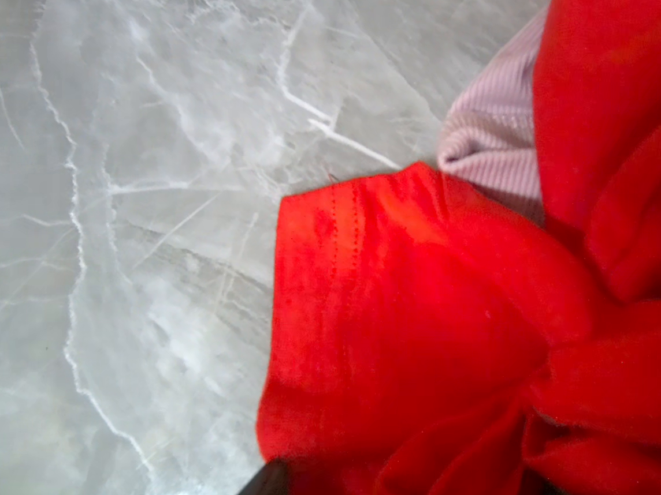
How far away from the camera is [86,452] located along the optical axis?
5.20 inches

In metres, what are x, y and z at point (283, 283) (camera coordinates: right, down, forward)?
(-0.012, 0.010, 0.120)

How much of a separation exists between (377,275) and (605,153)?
0.210 ft

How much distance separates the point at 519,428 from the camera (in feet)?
0.257

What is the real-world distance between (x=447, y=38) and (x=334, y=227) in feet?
0.235

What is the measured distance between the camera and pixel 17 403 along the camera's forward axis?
14.3 cm

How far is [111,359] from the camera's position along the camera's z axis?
5.39 inches

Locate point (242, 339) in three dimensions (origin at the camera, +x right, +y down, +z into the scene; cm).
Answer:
(-2.5, 2.6, 12.5)

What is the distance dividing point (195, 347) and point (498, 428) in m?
0.091

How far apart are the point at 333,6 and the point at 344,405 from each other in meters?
0.126

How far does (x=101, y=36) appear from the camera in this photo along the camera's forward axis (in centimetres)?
17.1

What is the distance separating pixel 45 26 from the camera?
0.181 metres

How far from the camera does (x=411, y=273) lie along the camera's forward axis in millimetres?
105

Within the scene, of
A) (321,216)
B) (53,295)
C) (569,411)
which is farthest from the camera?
(53,295)

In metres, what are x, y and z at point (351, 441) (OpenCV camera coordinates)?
(0.006, 0.046, 0.099)

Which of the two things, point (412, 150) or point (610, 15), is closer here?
point (610, 15)

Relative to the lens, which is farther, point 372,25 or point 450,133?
point 372,25

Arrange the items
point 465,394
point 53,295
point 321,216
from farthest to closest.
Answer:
point 53,295 → point 321,216 → point 465,394

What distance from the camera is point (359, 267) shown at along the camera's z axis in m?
0.111

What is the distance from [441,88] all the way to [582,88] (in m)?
0.050

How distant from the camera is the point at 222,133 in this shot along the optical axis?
145 millimetres

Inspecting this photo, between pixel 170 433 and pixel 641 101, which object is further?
pixel 170 433

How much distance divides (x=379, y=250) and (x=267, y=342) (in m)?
0.043
